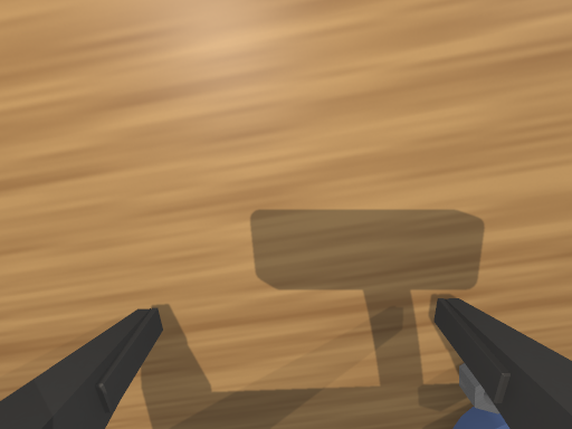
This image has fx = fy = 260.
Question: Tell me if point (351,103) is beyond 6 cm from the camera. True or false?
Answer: true

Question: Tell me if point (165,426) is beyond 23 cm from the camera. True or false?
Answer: false

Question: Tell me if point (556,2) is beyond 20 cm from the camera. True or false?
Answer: false

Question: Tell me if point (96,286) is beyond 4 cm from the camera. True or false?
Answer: true

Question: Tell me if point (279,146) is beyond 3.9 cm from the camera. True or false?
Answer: true

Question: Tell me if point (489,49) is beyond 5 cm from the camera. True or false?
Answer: true

